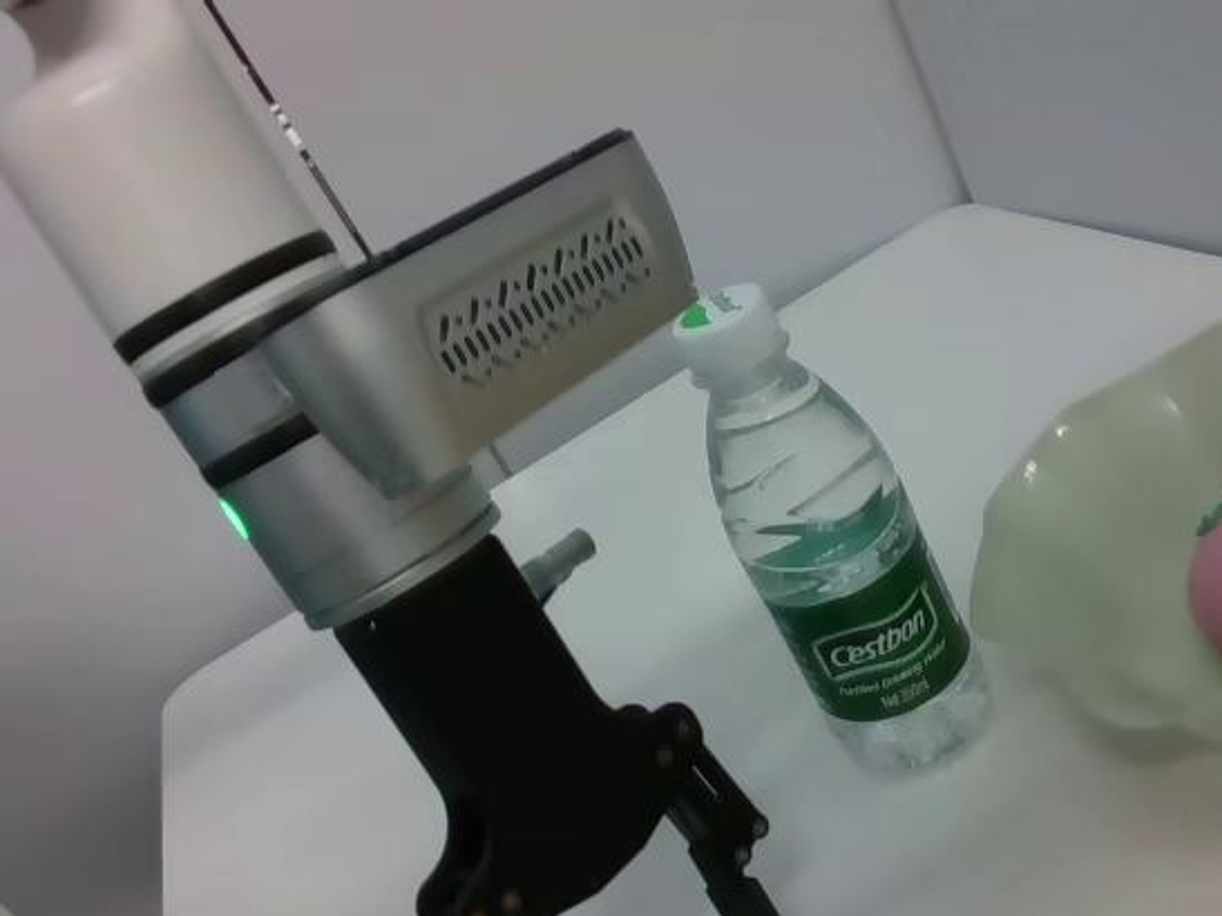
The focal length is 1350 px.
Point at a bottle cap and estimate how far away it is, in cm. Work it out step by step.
Position in the image: (727, 334)
Edge pixels: (682, 358), (773, 310)
Span in the image = sqrt((773 - 682)**2 + (358 - 310)**2) = 103 px
Real span ~ 3.1 cm
Distance = focal length * real span / span in the image = 1350 * 3.1 / 103 = 40.6 cm
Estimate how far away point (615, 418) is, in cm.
85.9
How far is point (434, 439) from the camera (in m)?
0.300
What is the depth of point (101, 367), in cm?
75.7
